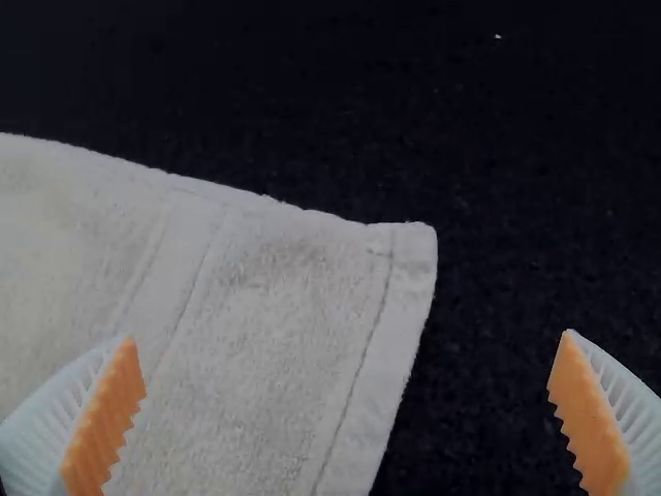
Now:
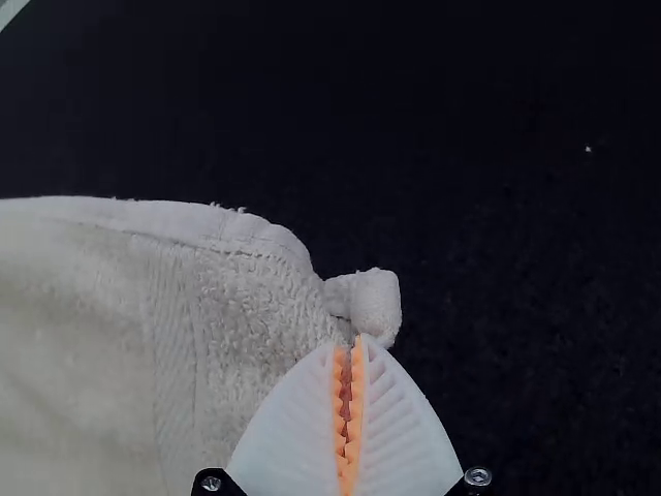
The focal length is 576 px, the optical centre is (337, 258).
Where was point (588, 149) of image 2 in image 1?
[499, 39]
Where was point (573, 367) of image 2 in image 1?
[479, 257]
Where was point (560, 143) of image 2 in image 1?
[467, 30]
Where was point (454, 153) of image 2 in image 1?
[345, 31]
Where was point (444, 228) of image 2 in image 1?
[326, 101]
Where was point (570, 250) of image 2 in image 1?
[475, 131]
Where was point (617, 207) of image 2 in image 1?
[531, 95]
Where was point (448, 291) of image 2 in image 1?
[326, 164]
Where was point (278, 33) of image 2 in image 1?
out of view
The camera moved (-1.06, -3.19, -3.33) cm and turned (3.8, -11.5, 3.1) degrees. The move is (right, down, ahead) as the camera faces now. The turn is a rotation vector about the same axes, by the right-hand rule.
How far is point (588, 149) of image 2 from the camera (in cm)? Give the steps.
Match in image 1: (499, 39)
Lens distortion: too large to triangulate
Estimated depth ≈ 23.6 cm
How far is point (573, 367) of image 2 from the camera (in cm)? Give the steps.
Match in image 1: (479, 257)
Lens distortion: too large to triangulate
Estimated depth ≈ 18.8 cm
